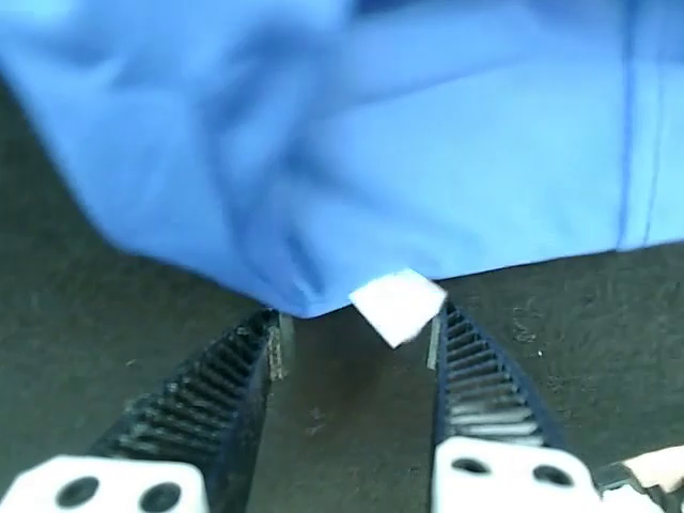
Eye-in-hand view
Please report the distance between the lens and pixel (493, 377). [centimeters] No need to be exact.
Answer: 10 cm
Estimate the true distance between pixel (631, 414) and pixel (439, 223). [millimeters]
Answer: 88 mm
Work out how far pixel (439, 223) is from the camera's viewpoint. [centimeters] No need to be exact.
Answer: 12 cm
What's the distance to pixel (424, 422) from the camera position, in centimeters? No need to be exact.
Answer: 15 cm
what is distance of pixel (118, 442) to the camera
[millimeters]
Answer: 81 mm
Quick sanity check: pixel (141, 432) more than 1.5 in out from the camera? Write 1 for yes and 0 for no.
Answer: 1
